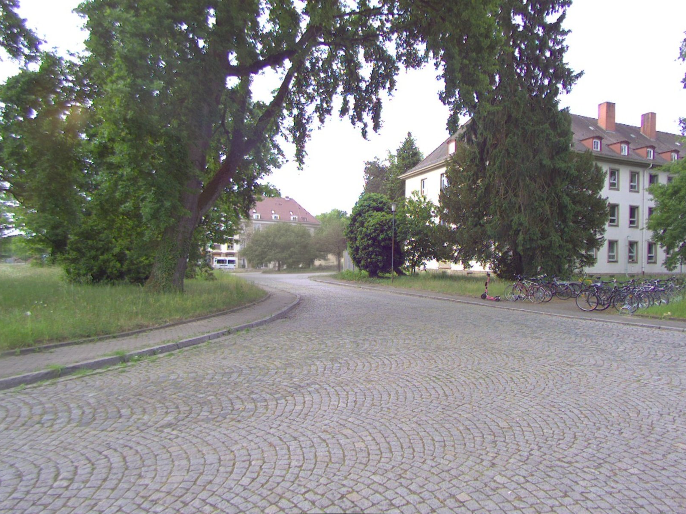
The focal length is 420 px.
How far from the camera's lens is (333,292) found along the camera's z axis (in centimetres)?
2039

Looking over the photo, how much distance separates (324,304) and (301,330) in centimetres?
542

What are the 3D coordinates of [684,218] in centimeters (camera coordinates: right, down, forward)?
(2262, -246, 2812)

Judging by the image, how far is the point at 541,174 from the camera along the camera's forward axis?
78.4ft

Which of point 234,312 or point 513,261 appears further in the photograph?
point 513,261

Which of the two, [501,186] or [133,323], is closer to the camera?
[133,323]

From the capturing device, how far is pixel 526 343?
26.1 feet

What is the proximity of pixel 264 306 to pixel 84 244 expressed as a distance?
495 inches

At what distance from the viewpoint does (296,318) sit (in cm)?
1168

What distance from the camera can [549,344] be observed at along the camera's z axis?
774 centimetres

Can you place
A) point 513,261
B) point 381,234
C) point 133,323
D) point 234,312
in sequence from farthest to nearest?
point 381,234 → point 513,261 → point 234,312 → point 133,323

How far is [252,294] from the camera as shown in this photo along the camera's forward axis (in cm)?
1612

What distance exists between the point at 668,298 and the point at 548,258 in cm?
957

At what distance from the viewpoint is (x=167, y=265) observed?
49.7ft

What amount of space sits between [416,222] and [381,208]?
3854 millimetres

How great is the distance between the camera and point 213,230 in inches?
1632

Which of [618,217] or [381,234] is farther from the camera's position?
[618,217]

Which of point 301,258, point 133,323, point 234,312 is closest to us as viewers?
point 133,323

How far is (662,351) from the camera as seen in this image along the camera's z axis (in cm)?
733

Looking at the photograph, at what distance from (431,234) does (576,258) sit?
34.7 feet

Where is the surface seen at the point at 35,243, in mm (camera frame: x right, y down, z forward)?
(-29900, -1225, 40884)

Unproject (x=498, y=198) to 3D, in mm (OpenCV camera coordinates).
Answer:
(8851, -3176, 24149)

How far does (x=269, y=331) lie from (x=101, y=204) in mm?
9921
